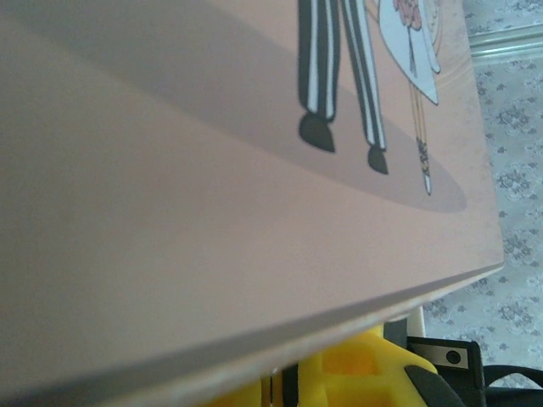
Check whether the distance from the camera to point (359, 286) exceeds 2.2 inches. (yes/no)

Yes.

Which object lies further away from the lens, point (48, 139) or point (237, 136)?

Point (237, 136).

Give the depth of point (392, 247) relative to the camera.

4 inches.

At what distance from the camera does point (416, 147) appear?

5 inches.

For this image, determine the depth of point (368, 166).

4 inches.

How far would I have to move to get from point (85, 112) to point (392, 247) in a straight line?

3 inches.

Is the separation between point (85, 112) and the camera under 3 inches? (yes/no)

Yes.

